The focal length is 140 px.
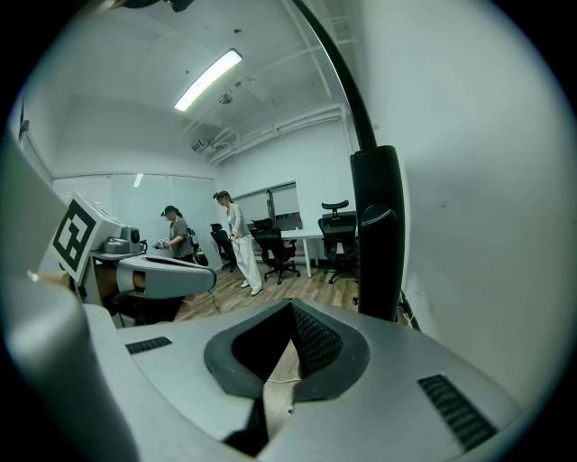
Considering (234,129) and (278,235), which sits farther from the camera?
(234,129)

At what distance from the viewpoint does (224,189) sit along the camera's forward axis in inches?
141.14

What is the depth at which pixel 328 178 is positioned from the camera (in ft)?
7.990

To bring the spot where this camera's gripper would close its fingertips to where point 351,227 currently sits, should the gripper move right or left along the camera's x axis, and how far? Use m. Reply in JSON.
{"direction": "right", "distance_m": 0.794}

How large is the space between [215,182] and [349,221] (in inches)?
138.00

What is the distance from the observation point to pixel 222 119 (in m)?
2.545

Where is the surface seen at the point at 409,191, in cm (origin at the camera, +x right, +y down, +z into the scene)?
(112.5, -37.5, 101.5)

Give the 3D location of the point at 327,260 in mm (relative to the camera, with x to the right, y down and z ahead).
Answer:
(755, 582, 2667)

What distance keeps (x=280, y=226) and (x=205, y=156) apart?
2.844 meters

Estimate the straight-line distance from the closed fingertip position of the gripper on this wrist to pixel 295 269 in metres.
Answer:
2.557

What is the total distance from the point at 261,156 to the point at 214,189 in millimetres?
1557

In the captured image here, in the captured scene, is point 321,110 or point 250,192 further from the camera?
point 250,192

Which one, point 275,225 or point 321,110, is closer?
point 321,110

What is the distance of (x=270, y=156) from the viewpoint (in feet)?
9.401

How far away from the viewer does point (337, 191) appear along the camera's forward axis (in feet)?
7.891

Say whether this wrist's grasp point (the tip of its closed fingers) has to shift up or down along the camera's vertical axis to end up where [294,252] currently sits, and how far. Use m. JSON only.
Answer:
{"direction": "down", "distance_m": 0.305}

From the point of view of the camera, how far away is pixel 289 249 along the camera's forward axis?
2.310m

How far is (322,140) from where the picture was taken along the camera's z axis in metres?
2.360

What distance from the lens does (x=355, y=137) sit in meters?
2.119

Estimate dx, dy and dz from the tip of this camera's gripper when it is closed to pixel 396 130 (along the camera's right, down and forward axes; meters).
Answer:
(1.066, -1.066, 0.861)

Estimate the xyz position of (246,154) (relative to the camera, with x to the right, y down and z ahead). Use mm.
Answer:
(-1115, -1957, 3116)

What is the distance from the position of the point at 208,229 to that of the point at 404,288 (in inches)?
153.96

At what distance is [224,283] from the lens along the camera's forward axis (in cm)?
241.7

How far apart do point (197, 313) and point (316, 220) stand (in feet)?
8.311

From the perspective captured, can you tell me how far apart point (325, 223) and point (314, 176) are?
1211 mm
